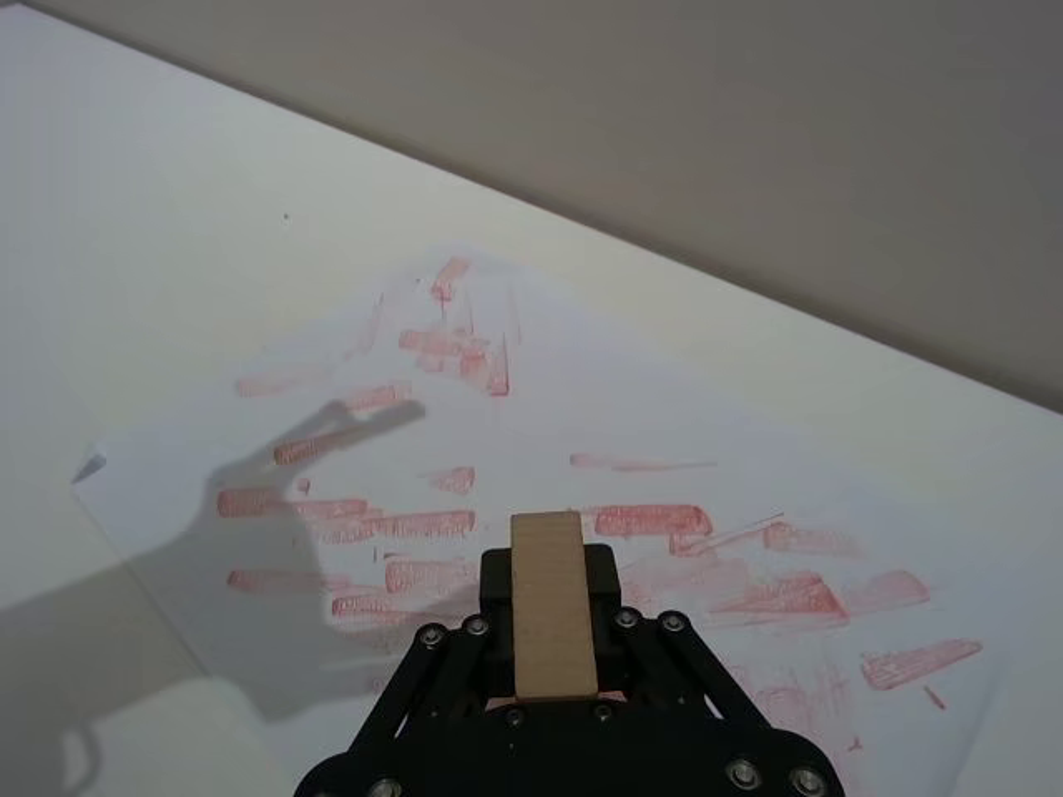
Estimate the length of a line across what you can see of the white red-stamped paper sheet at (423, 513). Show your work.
Real span ≈ 32.8 cm
Opposite edges: (83, 502), (961, 531)
Apparent span = sqrt((961 - 83)^2 + (531 - 502)^2) = 878 px
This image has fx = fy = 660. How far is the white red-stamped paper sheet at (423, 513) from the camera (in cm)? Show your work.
Distance = focal length * real span / apparent span = 660 * 32.8 / 878 = 24.7 cm
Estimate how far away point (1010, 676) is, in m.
0.206
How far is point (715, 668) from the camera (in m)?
0.131
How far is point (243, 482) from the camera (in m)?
0.251
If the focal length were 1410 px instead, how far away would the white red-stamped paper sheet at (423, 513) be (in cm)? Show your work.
Distance = focal length * real span / apparent span = 1410 * 32.8 / 878 = 52.7 cm
